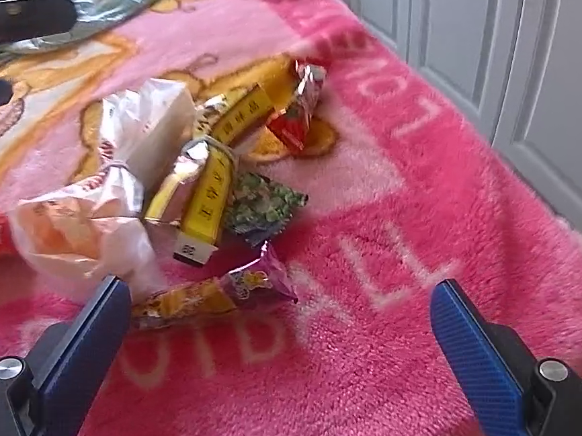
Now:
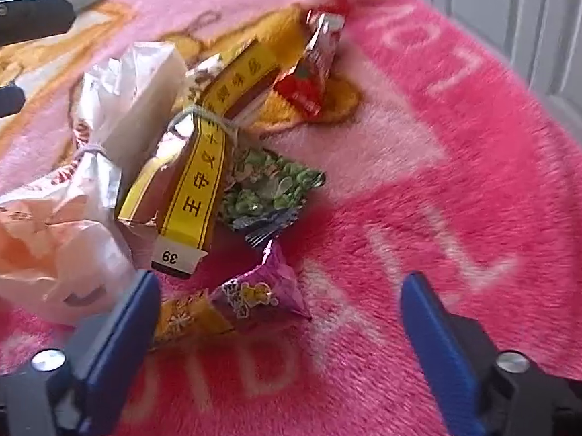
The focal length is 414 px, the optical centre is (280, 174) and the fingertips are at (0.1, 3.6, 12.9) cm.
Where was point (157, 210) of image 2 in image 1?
[179, 213]
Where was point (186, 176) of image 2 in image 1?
[201, 189]
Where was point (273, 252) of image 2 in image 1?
[268, 250]
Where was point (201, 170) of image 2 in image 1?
[213, 186]
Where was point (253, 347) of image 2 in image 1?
[249, 325]
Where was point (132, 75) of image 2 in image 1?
[150, 106]
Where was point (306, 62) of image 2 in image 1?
[295, 105]
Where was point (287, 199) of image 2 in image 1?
[277, 213]
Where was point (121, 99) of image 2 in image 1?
[140, 125]
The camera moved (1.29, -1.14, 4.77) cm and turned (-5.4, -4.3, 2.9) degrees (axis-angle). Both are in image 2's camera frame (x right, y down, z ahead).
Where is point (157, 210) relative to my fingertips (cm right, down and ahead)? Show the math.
In image 1: (179, 213)
Lens distortion: small
Corrected for the turn = (179, 213) rotated by (5.4, 4.3, -2.9) degrees = (213, 178)
Shift in x = 213 − 157 = 56 px
Pixels from centre = 213 − 280 = -67 px
Depth = (focal length × move right − pixels from centre × move ahead) / shift = (414 × 1.29 − (-67) × 4.77) / 56 = (534.06 − (-319.59)) / 56 = 853.65 / 56 = 15.2 cm
Right of the camera ≈ -4.7 cm
Down from the camera ≈ 1.4 cm
From the fingertips = (right, down, depth) − fingertips = (-4.7, 1.4, 15.2) − (0.1, 3.6, 12.9) = (-4.8, -2.2, 2.3) cm
Between the fingers? no
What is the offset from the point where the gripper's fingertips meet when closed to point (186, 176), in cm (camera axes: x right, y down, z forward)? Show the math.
In image 1: (201, 189)
Lens distortion: small
Corrected for the turn = (201, 189) rotated by (5.4, 4.3, -2.9) degrees = (233, 153)
Shift in x = 233 − 186 = 47 px
Pixels from centre = 233 − 280 = -47 px
Depth = (focal length × move right − pixels from centre × move ahead) / shift = (414 × 1.29 − (-47) × 4.77) / 47 = (534.06 − (-224.19)) / 47 = 758.25 / 47 = 16.1 cm
Right of the camera = (x − centre x) × depth / focal length = (186 − 280) × 16.1 / 414 = -3.7 cm
Down from the camera = (y − centre y) × depth / focal length = (176 − 174) × 16.1 / 414 = 0.1 cm
From the fingertips = (right, down, depth) − fingertips = (-3.7, 0.1, 16.1) − (0.1, 3.6, 12.9) = (-3.8, -3.5, 3.2) cm
Between the fingers? no
